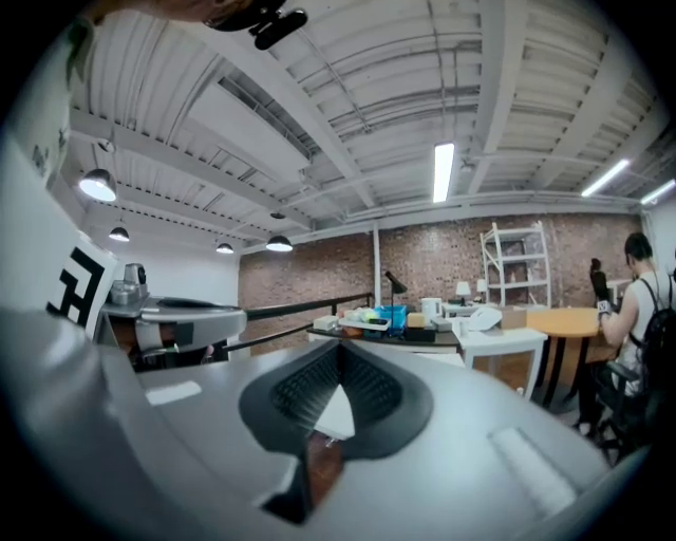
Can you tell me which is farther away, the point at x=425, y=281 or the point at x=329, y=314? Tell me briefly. Looks like the point at x=329, y=314.
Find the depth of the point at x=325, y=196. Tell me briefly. About 2.78m from the camera.
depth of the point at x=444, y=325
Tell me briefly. About 1.05m.
